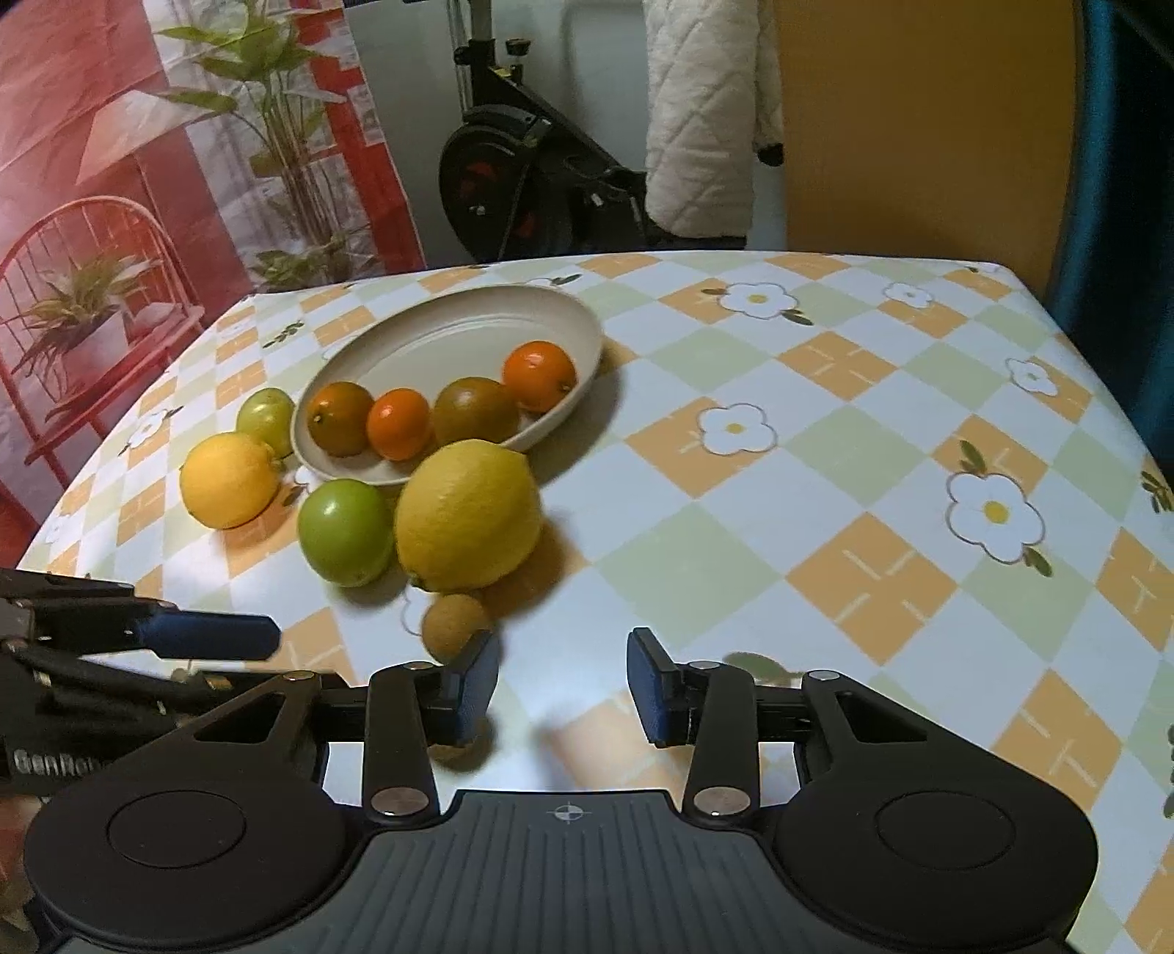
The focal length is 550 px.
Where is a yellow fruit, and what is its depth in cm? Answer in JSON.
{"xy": [470, 508], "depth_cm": 20.1}
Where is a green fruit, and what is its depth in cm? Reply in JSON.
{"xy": [344, 521], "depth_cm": 22.8}
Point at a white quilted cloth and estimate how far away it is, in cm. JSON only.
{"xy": [715, 97], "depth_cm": 54.4}
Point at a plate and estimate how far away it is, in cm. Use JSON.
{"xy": [467, 332], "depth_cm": 37.2}
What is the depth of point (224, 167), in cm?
72.7
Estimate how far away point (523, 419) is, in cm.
29.5
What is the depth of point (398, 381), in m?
0.35
